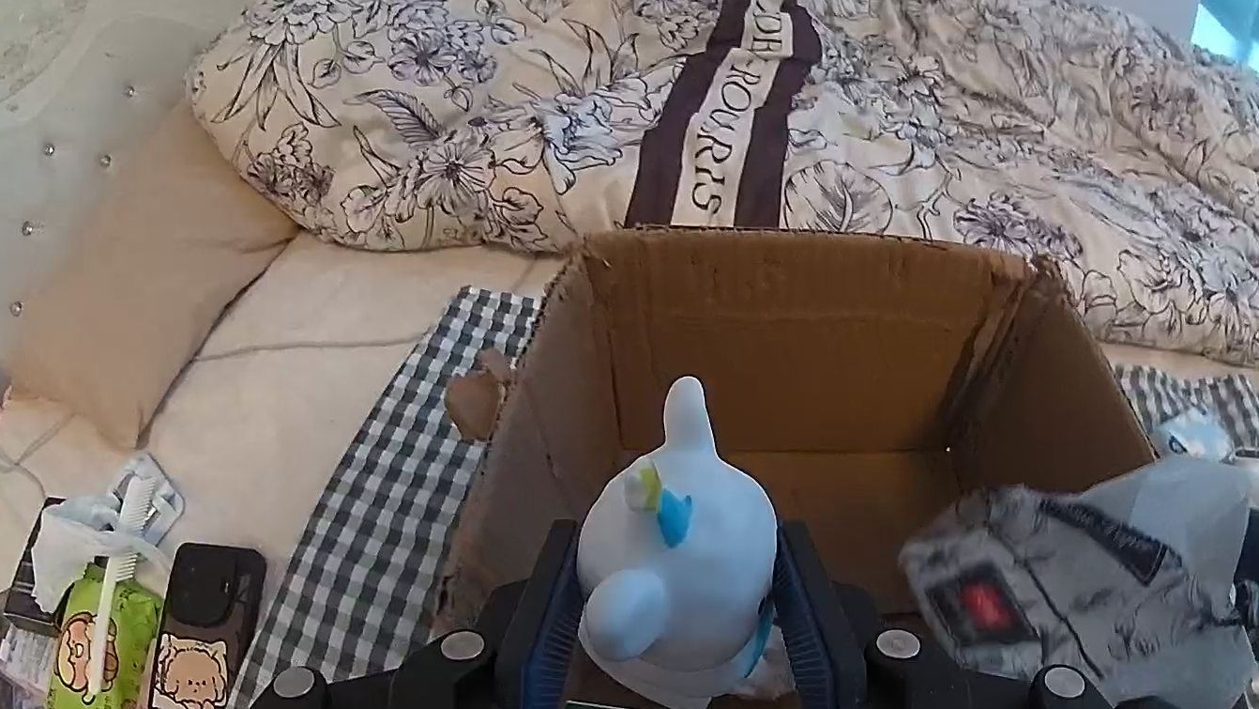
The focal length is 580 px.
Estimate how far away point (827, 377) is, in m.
0.288
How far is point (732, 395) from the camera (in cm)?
30.1
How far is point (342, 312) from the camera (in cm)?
44.8
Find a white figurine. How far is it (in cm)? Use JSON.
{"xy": [680, 536], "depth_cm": 8.9}
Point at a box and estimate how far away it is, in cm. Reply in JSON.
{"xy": [878, 379], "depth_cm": 28.7}
